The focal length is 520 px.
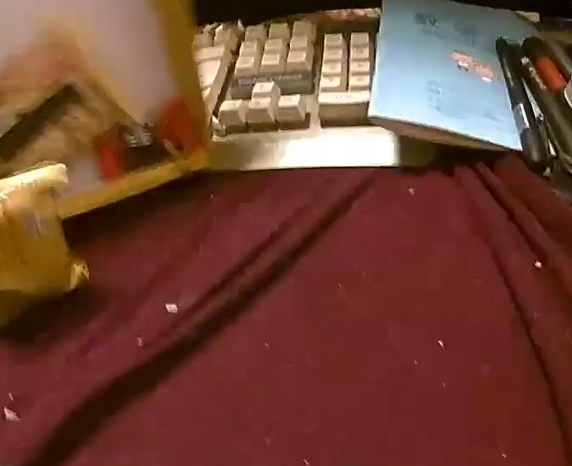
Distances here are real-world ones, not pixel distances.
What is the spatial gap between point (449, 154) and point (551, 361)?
0.142 m

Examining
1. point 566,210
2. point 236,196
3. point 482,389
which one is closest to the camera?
point 482,389

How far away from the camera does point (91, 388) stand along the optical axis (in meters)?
0.206

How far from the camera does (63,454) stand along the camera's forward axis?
0.180m

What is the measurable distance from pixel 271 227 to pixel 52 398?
0.446ft

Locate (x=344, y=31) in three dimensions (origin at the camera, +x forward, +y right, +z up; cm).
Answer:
(37.2, 4.9, 15.1)

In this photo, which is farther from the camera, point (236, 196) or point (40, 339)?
point (236, 196)

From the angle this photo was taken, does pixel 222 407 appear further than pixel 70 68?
No

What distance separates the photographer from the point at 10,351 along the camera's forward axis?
23.3 centimetres

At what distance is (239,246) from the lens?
0.261 m

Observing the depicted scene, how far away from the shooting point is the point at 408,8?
34.7 cm

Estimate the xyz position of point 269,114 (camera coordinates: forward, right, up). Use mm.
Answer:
(325, -8, 75)

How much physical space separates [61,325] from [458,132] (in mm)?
228

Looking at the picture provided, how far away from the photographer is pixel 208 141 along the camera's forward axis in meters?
0.296

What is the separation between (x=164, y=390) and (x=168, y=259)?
0.084m

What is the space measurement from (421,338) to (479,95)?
0.162 meters

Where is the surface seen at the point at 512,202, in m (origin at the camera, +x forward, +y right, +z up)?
(0.240, 0.111, 0.019)

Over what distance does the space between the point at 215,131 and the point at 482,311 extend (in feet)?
0.676

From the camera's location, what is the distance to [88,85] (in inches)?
9.96

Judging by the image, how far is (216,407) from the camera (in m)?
0.188

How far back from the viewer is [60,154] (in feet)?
0.847

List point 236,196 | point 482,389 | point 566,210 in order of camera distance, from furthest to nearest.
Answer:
point 236,196 → point 566,210 → point 482,389

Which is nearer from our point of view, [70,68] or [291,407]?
[291,407]
